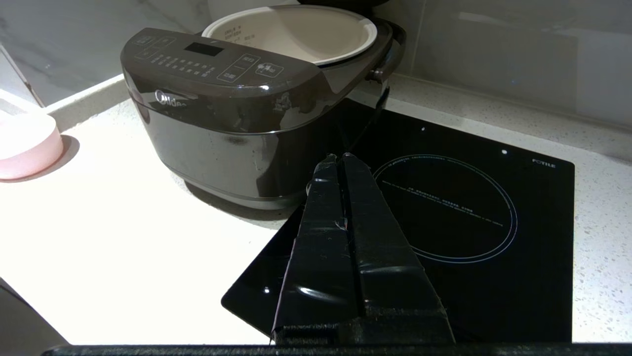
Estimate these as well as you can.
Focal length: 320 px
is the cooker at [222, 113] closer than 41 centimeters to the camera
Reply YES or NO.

YES

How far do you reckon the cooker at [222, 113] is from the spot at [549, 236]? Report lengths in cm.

41.3 centimeters

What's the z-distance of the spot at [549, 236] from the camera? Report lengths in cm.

39.3 centimeters

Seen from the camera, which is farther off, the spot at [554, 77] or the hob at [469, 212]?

the spot at [554, 77]

